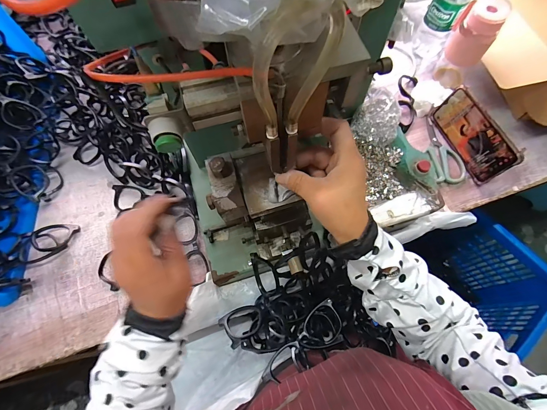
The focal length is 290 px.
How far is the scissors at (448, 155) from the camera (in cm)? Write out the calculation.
Edges: (428, 117), (449, 185)
Real size parallel to the image plane ≈ 13.2 cm
Size in pixels = √((449 − 428)² + (185 − 117)²) = 71 px
Depth = focal length × real size / size in pixels = 290 × 13.2 / 71 = 53.9 cm
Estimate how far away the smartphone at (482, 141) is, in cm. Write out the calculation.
Edges: (442, 103), (503, 172)
Real size parallel to the image plane ≈ 16.3 cm
Size in pixels = √((503 − 442)² + (172 − 103)²) = 92 px
Depth = focal length × real size / size in pixels = 290 × 16.3 / 92 = 51.4 cm
